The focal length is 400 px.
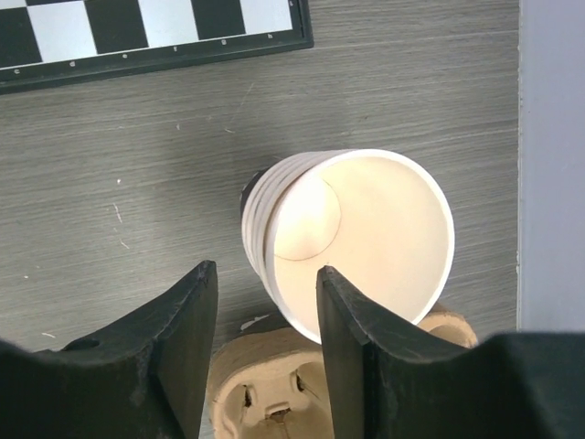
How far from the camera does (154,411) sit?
6.6cm

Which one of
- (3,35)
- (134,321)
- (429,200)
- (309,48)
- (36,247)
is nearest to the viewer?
(134,321)

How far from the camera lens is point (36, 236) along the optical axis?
29.3 centimetres

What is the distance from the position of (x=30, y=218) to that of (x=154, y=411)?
28.7 centimetres

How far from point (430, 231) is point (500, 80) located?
0.888 ft

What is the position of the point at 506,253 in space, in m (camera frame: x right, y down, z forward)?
(0.221, 0.036, 0.417)

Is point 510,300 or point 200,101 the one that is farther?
point 510,300

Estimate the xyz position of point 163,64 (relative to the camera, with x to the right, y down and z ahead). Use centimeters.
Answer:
(-9.3, -11.1, 28.0)

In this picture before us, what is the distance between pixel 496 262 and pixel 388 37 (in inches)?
9.79

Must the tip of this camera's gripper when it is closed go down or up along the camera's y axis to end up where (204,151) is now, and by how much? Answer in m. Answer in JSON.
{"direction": "up", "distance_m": 0.075}

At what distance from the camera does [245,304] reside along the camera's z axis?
0.348 m

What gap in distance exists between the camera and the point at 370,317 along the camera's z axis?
0.306ft

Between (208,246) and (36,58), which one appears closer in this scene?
(36,58)

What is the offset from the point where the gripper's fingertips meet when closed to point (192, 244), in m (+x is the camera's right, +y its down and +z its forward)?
(-0.074, 0.001, 0.179)

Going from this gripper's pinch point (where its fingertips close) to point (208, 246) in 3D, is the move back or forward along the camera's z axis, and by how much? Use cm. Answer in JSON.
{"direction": "forward", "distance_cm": 18.3}

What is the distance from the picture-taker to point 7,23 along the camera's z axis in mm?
250

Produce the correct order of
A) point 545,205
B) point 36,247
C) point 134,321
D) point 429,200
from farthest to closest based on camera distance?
1. point 545,205
2. point 36,247
3. point 429,200
4. point 134,321

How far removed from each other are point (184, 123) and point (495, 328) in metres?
0.379

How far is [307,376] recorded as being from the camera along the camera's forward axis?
0.313 metres

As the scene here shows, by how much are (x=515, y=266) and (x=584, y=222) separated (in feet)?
0.243

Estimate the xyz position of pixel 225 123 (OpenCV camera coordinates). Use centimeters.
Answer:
(-5.5, -7.7, 31.9)

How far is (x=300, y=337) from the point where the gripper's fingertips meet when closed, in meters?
0.165

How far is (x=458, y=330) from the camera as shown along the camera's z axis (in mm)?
305

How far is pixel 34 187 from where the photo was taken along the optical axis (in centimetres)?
28.8

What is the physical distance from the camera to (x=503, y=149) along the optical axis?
0.396m

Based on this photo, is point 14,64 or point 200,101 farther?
point 200,101
